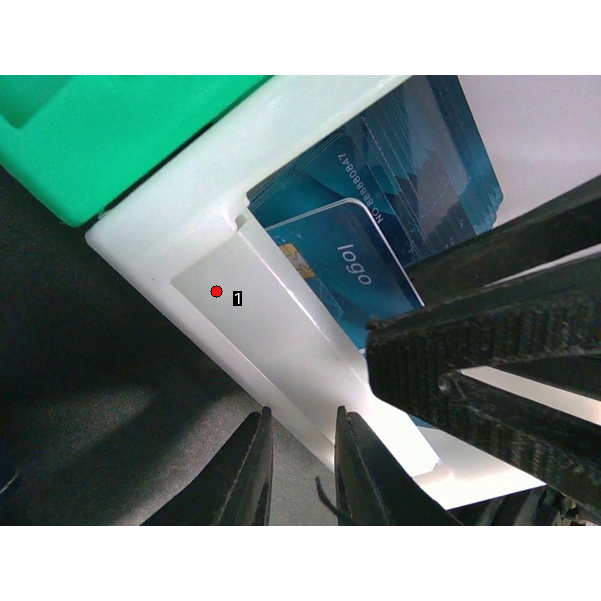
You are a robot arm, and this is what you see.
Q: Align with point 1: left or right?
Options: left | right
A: left
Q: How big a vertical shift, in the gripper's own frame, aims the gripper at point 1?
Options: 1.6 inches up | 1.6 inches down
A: 1.6 inches up
